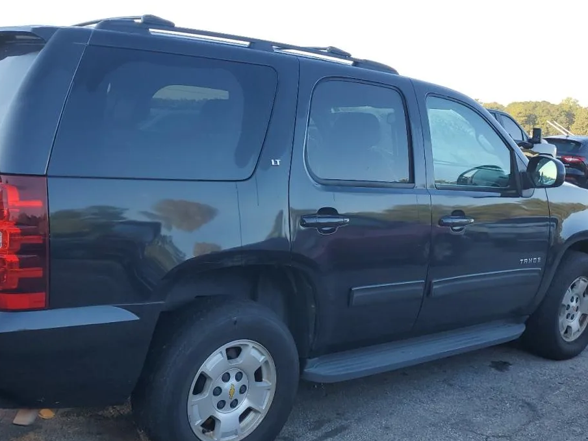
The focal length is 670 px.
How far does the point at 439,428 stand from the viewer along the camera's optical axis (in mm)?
3803

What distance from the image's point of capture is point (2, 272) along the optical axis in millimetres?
2450

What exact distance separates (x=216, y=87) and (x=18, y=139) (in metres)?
0.96

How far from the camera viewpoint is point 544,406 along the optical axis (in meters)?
4.25

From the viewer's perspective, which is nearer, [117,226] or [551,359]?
[117,226]

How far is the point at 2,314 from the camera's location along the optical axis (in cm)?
246

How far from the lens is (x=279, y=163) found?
319cm

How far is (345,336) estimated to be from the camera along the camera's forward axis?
11.9 ft

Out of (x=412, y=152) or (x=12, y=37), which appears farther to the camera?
(x=412, y=152)

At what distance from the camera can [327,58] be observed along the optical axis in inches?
147

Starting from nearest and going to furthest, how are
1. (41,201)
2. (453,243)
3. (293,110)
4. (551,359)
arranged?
(41,201)
(293,110)
(453,243)
(551,359)

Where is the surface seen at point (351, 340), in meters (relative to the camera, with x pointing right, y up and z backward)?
(0.31, -0.65, -3.66)

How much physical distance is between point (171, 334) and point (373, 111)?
173cm

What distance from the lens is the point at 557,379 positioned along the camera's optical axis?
4.77 m

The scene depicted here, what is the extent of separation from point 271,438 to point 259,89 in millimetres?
1694

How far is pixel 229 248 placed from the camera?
116 inches

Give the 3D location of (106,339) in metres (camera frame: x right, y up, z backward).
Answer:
(-0.75, -0.48, -2.65)

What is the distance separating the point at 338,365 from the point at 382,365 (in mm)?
279

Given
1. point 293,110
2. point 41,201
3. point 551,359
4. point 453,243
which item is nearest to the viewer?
point 41,201

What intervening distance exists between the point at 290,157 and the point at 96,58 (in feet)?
3.31

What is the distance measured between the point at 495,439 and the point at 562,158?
1213 cm

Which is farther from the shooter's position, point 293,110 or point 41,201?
point 293,110

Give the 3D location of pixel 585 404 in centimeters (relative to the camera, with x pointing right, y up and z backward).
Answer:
(185, -117, -435)
